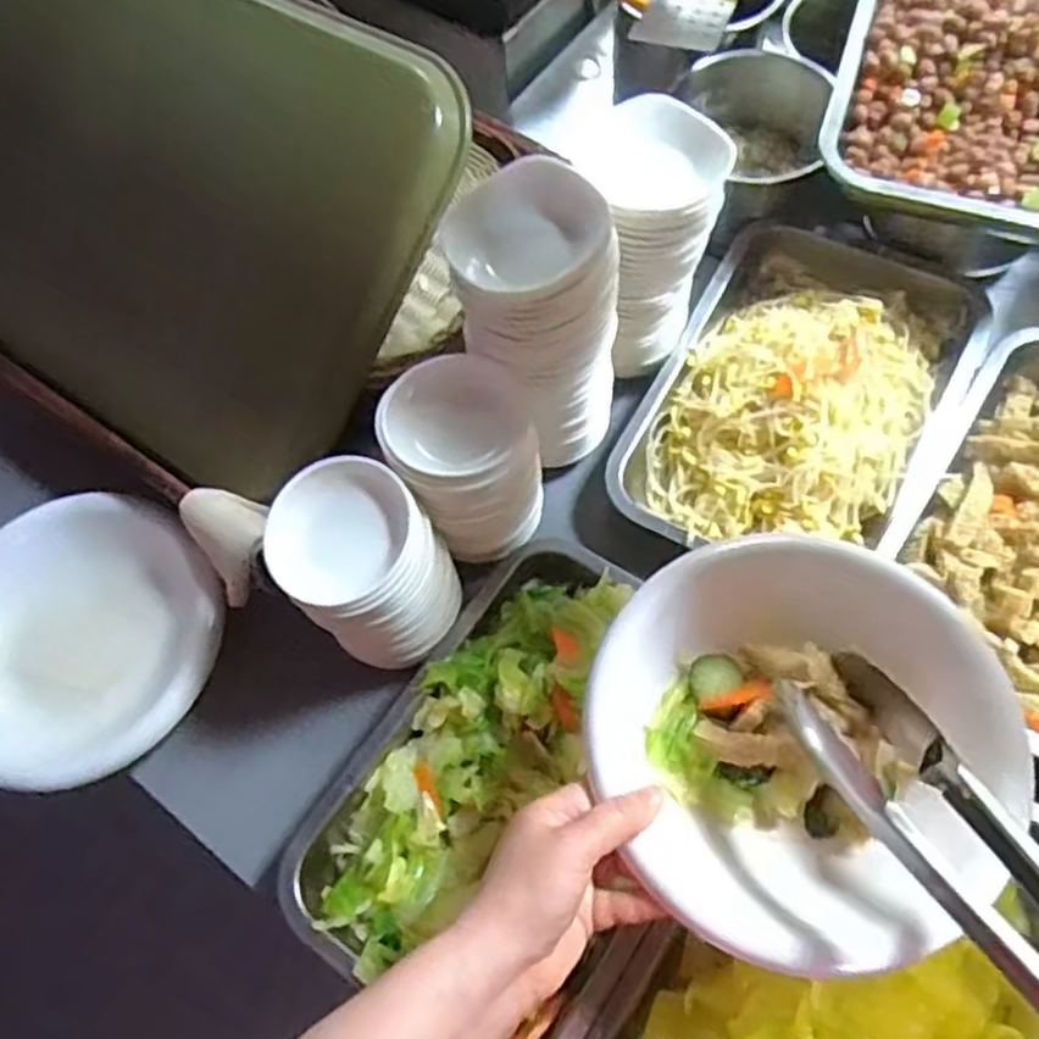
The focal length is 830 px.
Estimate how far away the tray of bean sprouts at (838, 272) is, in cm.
61.8
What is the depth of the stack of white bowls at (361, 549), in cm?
52.6
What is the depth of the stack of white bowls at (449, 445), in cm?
54.7
